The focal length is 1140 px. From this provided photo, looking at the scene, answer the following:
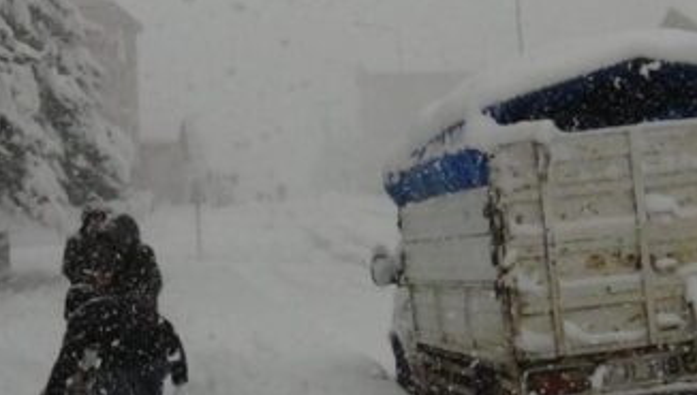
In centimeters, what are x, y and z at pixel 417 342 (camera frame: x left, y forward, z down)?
(-60, 990, 126)

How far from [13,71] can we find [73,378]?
10053 mm

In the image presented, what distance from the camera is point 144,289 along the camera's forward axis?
25.4 ft

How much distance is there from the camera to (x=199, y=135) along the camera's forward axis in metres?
37.2

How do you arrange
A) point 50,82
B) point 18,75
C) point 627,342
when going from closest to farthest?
point 627,342
point 18,75
point 50,82

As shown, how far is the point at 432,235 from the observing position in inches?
354

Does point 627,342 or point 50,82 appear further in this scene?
point 50,82

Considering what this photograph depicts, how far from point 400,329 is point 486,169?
142 inches

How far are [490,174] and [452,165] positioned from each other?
2.69ft

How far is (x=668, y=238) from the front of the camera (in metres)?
7.47

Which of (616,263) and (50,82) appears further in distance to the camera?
(50,82)

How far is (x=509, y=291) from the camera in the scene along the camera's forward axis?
23.7 feet

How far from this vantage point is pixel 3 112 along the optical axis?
1449 centimetres

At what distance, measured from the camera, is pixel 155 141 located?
237 ft

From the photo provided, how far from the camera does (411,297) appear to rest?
33.1ft

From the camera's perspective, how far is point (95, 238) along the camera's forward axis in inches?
306

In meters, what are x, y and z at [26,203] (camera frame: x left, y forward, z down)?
(5.52, 19.44, 0.11)

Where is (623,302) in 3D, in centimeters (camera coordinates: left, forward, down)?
(-178, 741, 68)

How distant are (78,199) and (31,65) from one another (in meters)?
3.67

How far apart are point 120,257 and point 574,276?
3.02 meters

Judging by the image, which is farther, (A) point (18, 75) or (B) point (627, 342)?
(A) point (18, 75)

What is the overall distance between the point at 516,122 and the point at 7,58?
1031 centimetres

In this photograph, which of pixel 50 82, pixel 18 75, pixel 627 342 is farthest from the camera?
pixel 50 82
